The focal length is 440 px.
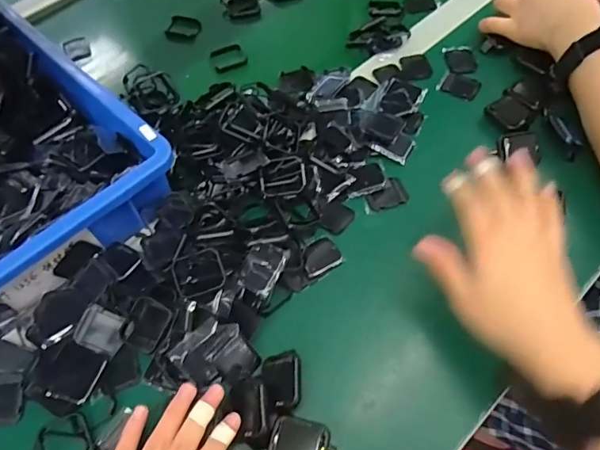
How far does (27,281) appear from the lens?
372 mm

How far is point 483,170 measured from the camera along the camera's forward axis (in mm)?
360

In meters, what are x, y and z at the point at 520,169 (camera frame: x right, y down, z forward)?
(0.179, -0.045, 0.365)

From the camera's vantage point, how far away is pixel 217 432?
0.32 metres

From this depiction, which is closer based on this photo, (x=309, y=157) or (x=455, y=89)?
(x=309, y=157)

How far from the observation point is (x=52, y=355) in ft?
1.19

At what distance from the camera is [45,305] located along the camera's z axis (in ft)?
1.26

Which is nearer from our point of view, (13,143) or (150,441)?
(150,441)

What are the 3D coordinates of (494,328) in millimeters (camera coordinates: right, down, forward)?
(137, 73, 308)

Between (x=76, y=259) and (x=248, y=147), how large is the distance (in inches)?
7.47

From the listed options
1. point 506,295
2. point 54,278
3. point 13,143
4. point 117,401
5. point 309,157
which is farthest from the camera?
point 13,143

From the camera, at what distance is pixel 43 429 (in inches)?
13.19

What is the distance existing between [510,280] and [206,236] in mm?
253

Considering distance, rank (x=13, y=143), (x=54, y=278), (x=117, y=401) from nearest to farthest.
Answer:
(x=117, y=401) → (x=54, y=278) → (x=13, y=143)

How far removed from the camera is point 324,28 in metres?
0.61

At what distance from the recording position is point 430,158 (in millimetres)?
471

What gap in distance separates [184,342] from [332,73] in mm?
364

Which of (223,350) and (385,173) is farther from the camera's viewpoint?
(385,173)

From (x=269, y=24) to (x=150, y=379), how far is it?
1.581 feet

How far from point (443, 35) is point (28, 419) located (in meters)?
0.60

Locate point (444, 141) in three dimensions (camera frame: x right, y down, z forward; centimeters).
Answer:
(15.4, -8.8, 48.1)

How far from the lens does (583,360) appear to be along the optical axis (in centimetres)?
27.4
